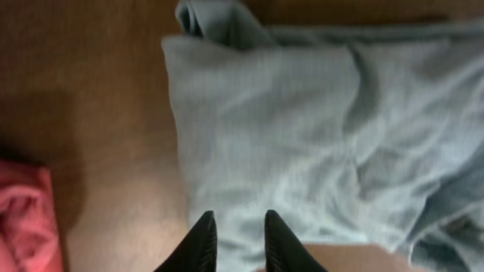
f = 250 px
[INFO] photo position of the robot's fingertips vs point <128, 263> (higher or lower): higher
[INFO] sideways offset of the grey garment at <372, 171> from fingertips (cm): right: 8
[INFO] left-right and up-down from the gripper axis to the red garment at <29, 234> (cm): left: 17; down: 9
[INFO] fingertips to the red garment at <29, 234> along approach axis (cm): 7
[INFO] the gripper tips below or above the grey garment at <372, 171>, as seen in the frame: below
